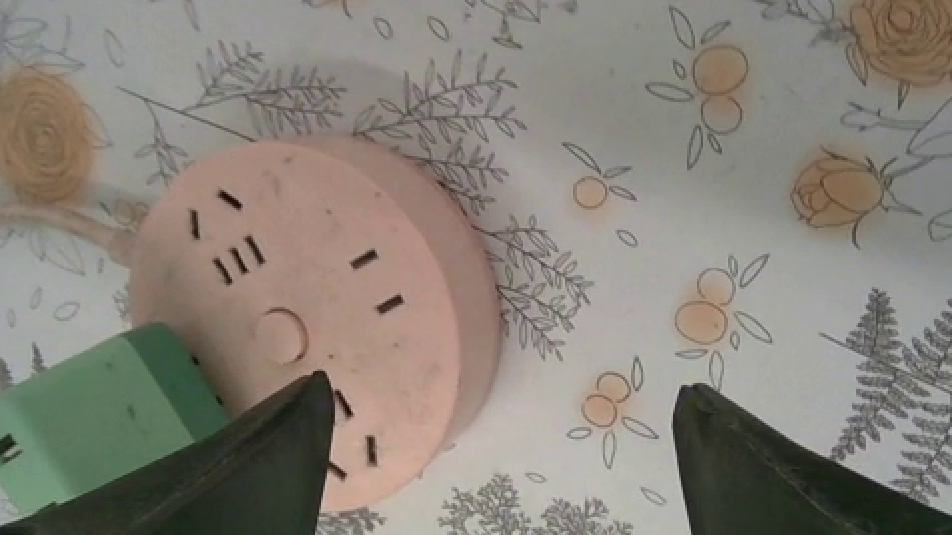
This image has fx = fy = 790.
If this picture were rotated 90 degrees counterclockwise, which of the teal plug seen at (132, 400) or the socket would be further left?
the socket
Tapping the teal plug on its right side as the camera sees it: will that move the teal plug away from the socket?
yes
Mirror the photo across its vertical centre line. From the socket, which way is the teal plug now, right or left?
right
